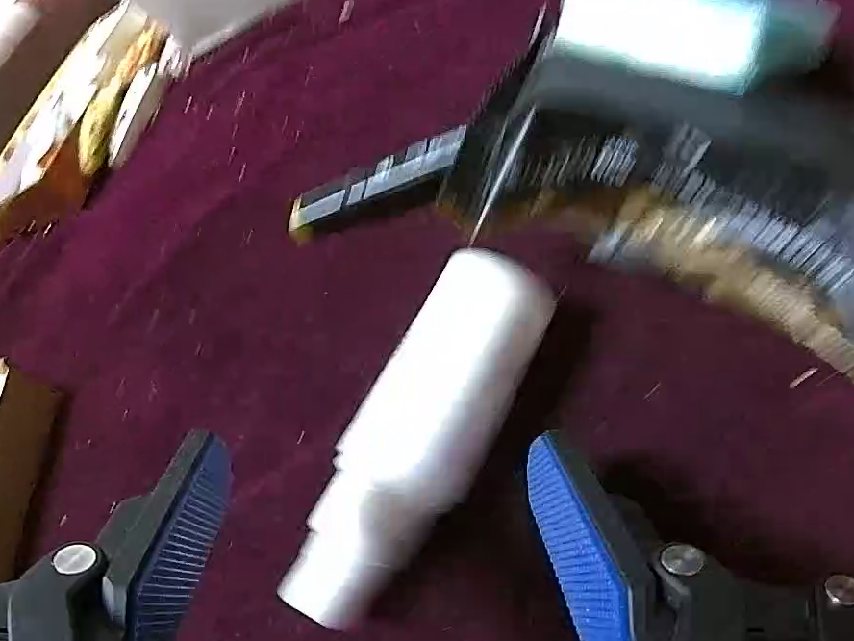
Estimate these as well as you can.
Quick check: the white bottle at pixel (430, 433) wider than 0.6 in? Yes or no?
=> Yes
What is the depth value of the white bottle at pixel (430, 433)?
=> ~5.0 in
